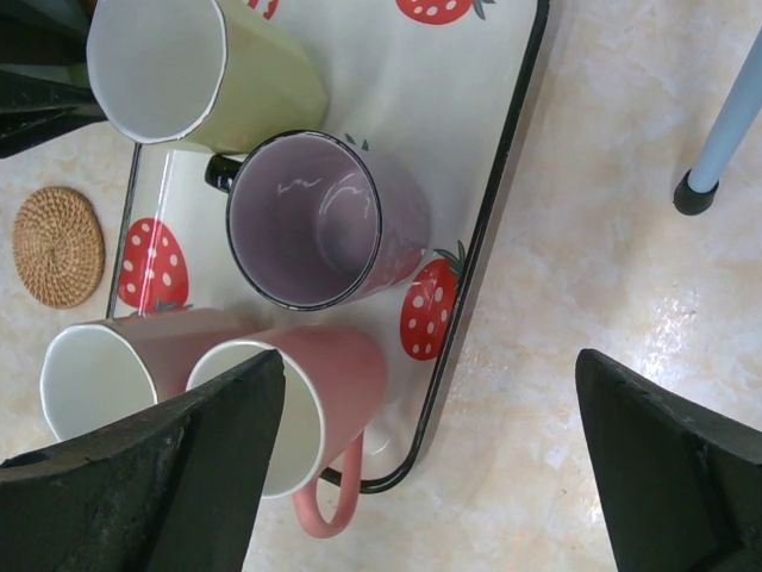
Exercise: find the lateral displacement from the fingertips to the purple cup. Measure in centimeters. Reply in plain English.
7.0 centimeters left, roughly.
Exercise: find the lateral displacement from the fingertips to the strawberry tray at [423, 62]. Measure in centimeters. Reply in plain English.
0.8 centimeters left, roughly.
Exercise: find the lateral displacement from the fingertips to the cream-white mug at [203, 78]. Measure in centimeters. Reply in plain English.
12.0 centimeters left, roughly.
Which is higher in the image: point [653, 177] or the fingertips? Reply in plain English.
Point [653, 177] is higher in the image.
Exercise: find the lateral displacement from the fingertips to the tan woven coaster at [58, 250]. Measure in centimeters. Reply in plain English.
31.1 centimeters left, roughly.
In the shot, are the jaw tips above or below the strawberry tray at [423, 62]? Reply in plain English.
In the shot, the jaw tips are below the strawberry tray at [423, 62].
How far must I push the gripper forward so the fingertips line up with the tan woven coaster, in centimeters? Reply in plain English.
21.4 centimeters forward.
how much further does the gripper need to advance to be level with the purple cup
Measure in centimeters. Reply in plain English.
That'd be 16.8 centimeters.
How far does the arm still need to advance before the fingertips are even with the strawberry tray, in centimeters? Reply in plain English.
About 23.1 centimeters, forward only.
